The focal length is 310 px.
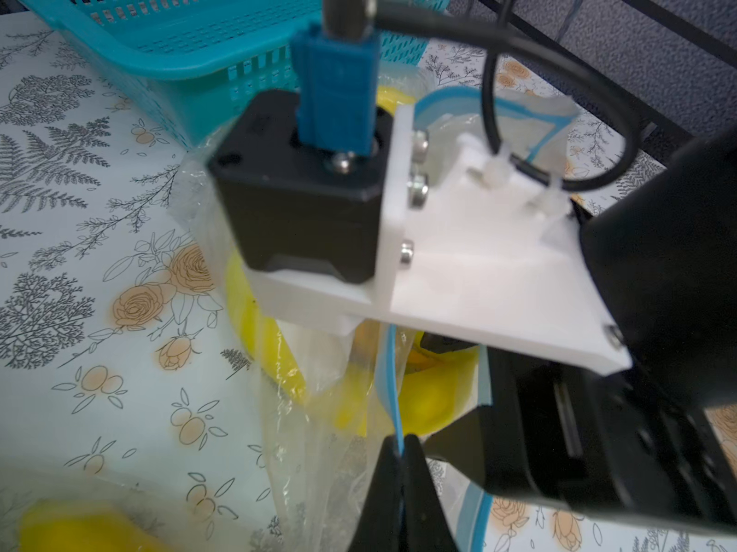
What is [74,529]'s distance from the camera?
0.136m

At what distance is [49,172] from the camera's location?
0.245m

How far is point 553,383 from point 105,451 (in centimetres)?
21.2

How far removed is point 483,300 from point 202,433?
176 mm

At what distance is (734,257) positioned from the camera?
57mm

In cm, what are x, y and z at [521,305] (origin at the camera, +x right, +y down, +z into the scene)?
(3.6, 0.6, 7.0)

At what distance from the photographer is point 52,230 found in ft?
0.737

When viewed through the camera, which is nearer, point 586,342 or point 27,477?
point 586,342

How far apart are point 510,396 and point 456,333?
0.030 meters

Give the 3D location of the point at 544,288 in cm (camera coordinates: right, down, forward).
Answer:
(4.3, 0.3, 7.3)

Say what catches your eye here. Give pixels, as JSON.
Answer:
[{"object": "clear zip-top bag", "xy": [312, 430]}, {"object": "yellow banana", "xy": [433, 402]}]

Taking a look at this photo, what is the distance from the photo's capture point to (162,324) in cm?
20.4

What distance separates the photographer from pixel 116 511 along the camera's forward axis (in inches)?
6.18

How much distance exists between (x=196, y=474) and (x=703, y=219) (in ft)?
0.729

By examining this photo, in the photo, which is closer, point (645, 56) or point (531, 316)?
point (531, 316)

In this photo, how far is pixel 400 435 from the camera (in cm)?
9.4

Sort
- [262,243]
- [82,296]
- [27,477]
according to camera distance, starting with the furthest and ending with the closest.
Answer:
1. [82,296]
2. [27,477]
3. [262,243]

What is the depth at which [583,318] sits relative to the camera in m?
0.070
